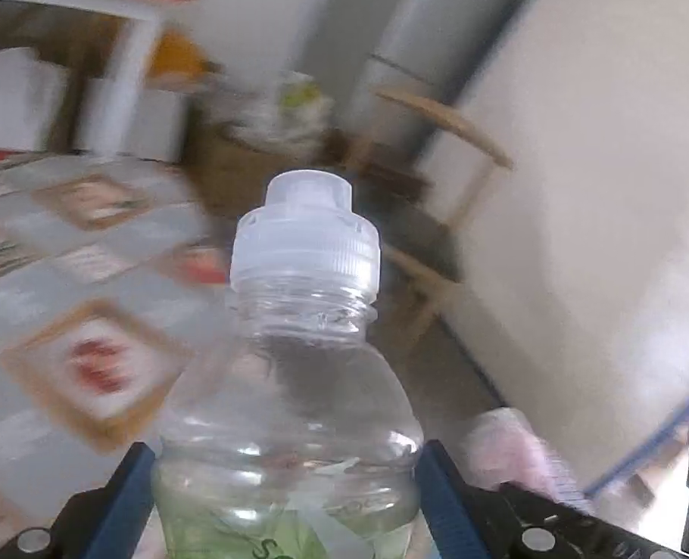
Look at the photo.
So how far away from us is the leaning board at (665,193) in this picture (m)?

1.21 m

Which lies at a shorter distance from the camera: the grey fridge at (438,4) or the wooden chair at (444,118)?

the wooden chair

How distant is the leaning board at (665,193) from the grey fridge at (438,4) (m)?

1.15 m

